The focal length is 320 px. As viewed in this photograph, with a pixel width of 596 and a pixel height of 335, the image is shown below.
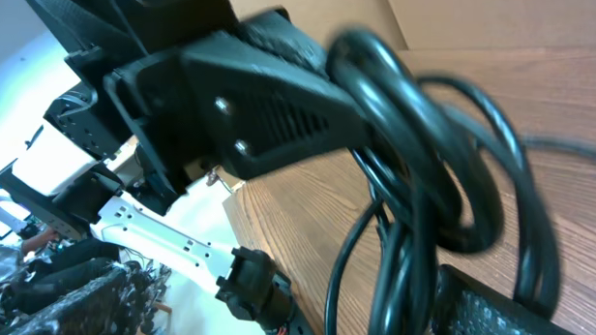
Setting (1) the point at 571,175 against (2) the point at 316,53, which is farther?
(1) the point at 571,175

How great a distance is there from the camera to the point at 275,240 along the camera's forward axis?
719 millimetres

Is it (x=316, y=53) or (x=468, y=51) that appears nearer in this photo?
(x=316, y=53)

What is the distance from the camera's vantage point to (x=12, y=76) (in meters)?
2.394

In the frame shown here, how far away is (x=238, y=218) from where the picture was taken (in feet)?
2.901

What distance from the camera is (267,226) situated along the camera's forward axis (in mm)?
778

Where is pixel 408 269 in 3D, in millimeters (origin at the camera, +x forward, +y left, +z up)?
(100, -35, -32)

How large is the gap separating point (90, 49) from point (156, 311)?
2.314 meters

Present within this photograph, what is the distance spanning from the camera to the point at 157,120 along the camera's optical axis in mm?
130

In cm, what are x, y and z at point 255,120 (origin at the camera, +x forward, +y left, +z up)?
(12.1, 1.6, 1.8)

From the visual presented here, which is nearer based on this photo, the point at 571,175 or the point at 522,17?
the point at 571,175

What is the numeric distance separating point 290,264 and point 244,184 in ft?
1.426

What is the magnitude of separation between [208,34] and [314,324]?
0.489 meters

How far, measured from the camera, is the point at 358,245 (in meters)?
0.575

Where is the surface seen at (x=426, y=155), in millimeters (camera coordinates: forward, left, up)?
(83, -34, 3)

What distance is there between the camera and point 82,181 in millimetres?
420

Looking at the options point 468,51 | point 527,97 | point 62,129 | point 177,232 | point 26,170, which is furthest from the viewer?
point 468,51

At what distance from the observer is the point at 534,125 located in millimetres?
545

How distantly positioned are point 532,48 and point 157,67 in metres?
0.848

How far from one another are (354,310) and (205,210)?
2.403 meters

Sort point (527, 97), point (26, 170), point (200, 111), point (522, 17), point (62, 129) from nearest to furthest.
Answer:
point (200, 111), point (62, 129), point (26, 170), point (527, 97), point (522, 17)

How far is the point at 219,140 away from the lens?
0.139 meters

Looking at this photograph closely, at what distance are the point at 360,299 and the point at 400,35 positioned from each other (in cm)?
93.6
